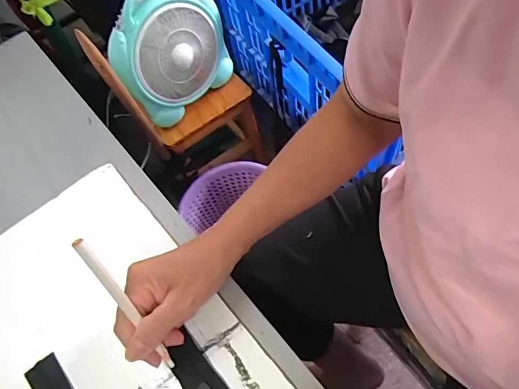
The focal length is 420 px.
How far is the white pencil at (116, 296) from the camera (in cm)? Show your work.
Edge pixels: (75, 239), (173, 367)
Actual span parallel to the image plane ≈ 13.0 cm
Apparent span = √((173 − 75)² + (367 − 239)²) = 161 px
Distance = focal length × actual span ÷ apparent span = 420 × 13.0 ÷ 161 = 33.9 cm
